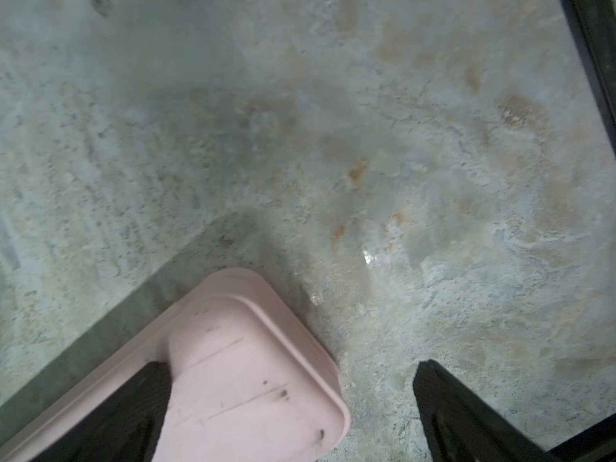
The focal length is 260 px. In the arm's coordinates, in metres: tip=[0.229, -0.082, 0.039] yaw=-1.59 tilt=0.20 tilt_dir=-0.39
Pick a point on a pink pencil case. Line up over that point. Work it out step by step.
Pink pencil case: at (256, 405)
Going straight down, the gripper lands at: (283, 366)
Gap right in the image ~ -0.011 m
Gap up in the image ~ -0.016 m
Image right, in the arm's axes = (cos(yaw), sin(yaw)) = (cos(-1.59), sin(-1.59)) = (-0.019, -1.000)
Image up, in the arm's axes = (-sin(yaw), cos(yaw)) = (1.000, -0.019)
Move = gap right * image right + gap up * image up = -0.011 * (-0.019, -1.000) + (-0.016) * (1.000, -0.019) = (-0.016, 0.011) m
New position = tip + move = (0.229, -0.082) + (-0.016, 0.011) = (0.213, -0.071) m
Length of the move = sqrt((-0.016)**2 + 0.011**2) = 0.019 m
Lined up already (within 0.02 m)? 0.019 < 0.02, so yes
